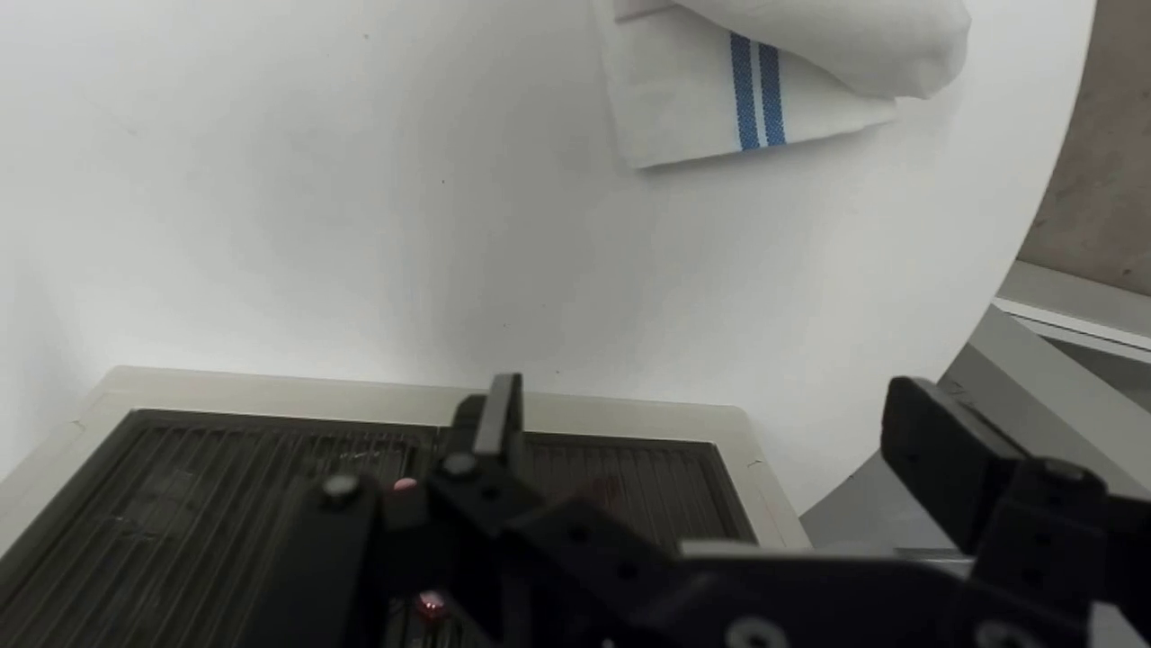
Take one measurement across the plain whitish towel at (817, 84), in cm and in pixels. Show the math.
Real size ≈ 17.3 cm
Opposite edges: (607, 84), (945, 84)
Size in pixels = 945 − 607 = 338 px
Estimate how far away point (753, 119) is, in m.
0.38
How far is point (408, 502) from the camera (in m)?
0.11
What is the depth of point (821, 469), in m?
0.55
